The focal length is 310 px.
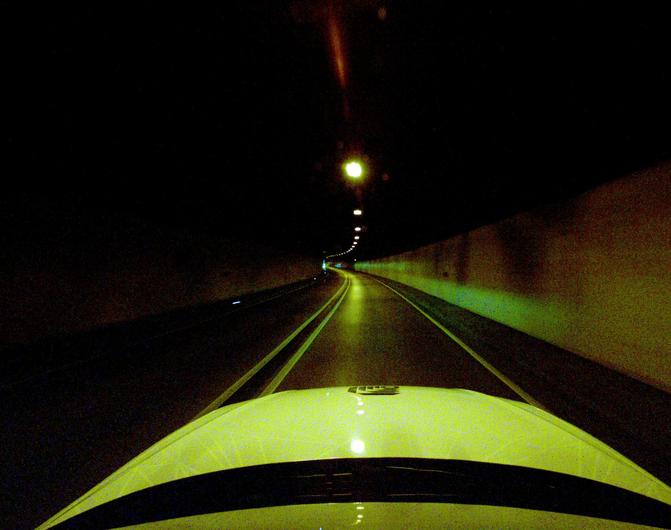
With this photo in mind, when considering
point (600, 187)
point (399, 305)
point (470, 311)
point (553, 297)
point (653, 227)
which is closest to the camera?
point (653, 227)

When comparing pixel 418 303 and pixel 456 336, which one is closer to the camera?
pixel 456 336

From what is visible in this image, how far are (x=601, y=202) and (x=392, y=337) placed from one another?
441cm

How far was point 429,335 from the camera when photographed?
679 cm

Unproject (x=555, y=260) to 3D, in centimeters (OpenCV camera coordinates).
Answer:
(402, -8, 528)

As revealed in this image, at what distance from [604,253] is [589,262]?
1.17 ft

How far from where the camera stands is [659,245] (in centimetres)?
325

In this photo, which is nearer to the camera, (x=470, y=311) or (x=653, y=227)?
(x=653, y=227)

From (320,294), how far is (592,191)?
15.0 meters

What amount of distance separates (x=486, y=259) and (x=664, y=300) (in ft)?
17.7

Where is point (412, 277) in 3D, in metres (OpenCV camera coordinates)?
(5.65, 0.91, 21.90)

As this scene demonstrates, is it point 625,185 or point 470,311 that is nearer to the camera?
point 625,185

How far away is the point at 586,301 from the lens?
4.46 m

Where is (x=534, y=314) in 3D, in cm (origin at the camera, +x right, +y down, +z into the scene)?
(406, 99, 592)

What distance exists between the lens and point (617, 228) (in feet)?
12.7

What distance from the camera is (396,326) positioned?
7.96 m

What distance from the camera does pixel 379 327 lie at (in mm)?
7927

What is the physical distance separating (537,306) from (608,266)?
6.44ft

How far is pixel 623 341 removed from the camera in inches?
147

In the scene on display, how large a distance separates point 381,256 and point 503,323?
3800 centimetres

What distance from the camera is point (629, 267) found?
3.67 meters

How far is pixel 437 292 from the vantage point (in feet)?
47.8

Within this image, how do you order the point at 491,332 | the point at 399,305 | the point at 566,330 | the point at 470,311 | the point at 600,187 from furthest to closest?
the point at 399,305
the point at 470,311
the point at 491,332
the point at 566,330
the point at 600,187
